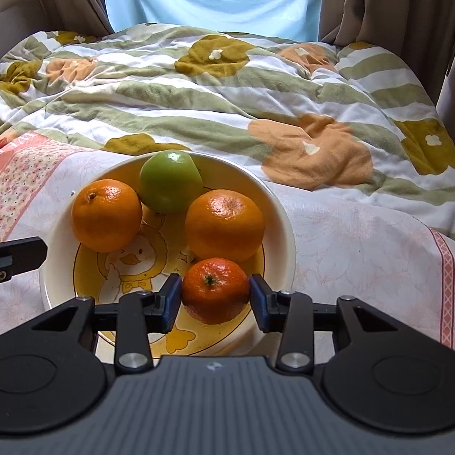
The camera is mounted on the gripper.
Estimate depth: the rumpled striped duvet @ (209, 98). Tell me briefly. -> Estimated at 66.5 centimeters.
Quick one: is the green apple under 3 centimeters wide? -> No
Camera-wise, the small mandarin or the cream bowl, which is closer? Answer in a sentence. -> It looks like the small mandarin is nearer.
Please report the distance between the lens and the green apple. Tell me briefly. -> Close to 21.5 centimeters.
